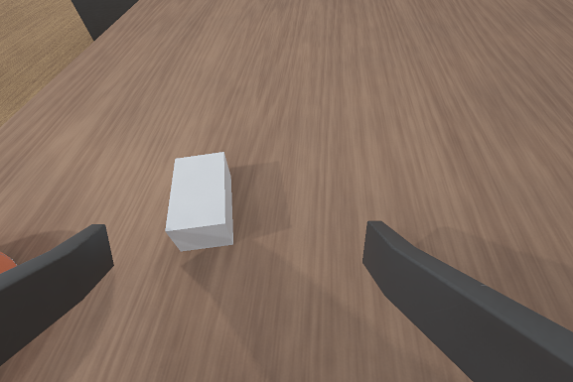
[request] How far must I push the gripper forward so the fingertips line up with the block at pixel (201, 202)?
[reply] 2.2 centimetres
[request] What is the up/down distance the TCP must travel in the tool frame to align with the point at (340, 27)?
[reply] 12.8 centimetres up
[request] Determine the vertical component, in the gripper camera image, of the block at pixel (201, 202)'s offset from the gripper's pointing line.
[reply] 1.0 centimetres up
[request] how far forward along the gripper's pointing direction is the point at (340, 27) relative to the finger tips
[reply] 21.0 centimetres
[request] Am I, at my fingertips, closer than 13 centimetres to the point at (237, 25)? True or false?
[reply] false
